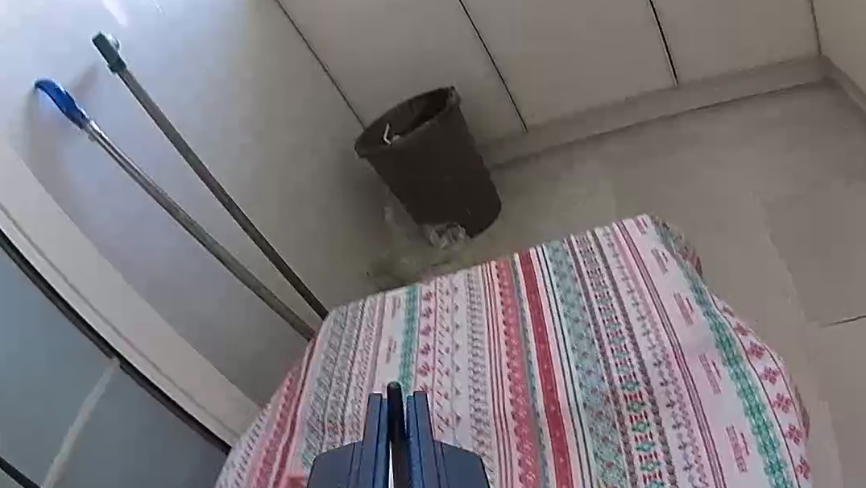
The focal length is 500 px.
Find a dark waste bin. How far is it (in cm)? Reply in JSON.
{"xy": [421, 147], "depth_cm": 97.0}
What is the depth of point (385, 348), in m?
0.578
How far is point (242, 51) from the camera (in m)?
0.950
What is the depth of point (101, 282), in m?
0.524
